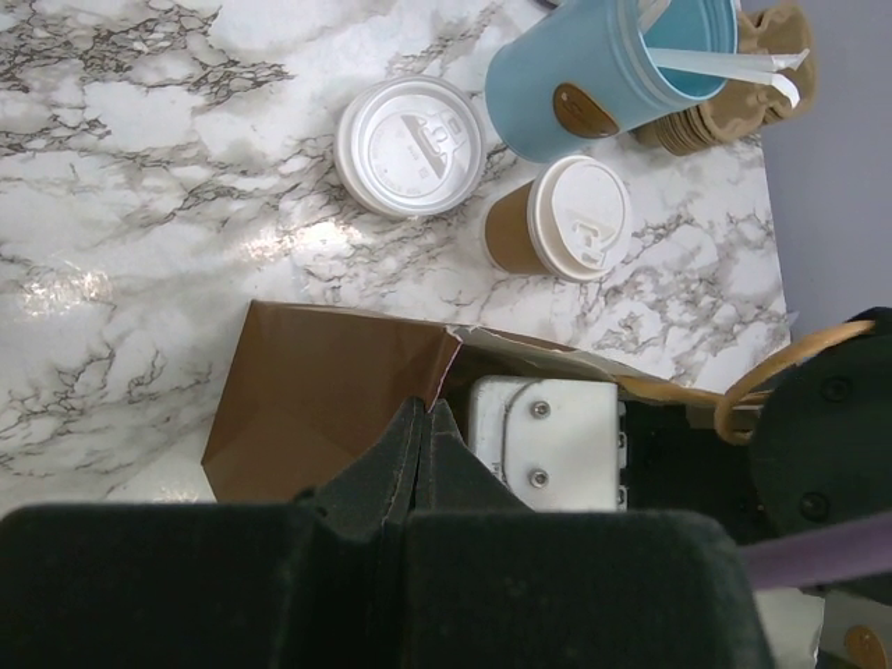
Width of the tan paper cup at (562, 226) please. 11 centimeters
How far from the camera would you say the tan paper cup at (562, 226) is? 36 centimeters
